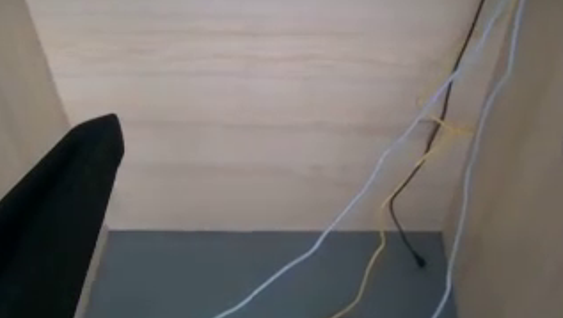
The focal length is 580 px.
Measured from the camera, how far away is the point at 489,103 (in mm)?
1035

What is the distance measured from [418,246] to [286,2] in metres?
0.652

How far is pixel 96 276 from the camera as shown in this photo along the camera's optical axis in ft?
4.308

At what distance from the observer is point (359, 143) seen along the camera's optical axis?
3.799 feet

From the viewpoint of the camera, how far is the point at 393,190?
124.9 centimetres

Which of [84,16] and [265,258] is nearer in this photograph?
[84,16]

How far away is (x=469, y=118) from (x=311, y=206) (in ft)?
1.292

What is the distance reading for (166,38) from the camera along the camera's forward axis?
99.4 cm

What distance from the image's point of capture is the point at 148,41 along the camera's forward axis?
1.001 meters

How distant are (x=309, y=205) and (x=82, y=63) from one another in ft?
1.796

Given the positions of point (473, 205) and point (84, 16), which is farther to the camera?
point (473, 205)

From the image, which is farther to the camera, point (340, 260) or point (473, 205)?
point (340, 260)

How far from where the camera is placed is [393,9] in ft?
3.097

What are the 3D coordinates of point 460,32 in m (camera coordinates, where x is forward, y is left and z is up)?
(0.969, -0.299, 0.205)

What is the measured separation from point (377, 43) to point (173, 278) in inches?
26.43

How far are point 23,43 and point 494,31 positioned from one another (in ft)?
2.449

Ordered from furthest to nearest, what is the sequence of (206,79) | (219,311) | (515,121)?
(219,311) → (206,79) → (515,121)

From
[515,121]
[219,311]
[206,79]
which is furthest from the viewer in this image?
[219,311]

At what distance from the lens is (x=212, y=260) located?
1318mm

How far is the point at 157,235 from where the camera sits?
1367mm

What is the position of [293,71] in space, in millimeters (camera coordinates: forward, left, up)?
(1039, -26, 148)

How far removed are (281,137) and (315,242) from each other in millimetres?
298

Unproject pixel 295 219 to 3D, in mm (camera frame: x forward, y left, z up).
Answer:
(1333, -38, -140)
